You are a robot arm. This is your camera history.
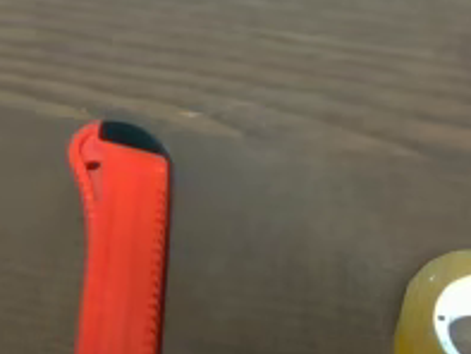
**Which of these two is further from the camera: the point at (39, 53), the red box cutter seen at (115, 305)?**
point at (39, 53)

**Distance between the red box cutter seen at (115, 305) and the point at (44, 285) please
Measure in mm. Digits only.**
35

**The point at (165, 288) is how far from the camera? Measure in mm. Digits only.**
269

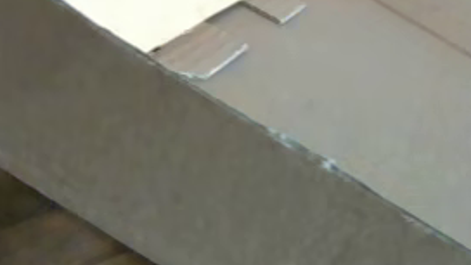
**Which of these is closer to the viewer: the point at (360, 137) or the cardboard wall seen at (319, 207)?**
cardboard wall seen at (319, 207)

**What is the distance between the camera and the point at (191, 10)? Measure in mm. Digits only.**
165

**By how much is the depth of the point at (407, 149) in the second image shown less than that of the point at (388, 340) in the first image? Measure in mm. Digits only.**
92

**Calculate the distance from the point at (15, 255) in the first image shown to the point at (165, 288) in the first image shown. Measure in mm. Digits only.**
56

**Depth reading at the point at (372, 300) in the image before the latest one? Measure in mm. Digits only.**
269

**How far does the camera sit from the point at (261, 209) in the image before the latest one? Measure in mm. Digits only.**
294

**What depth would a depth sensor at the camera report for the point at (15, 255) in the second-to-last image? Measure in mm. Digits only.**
280

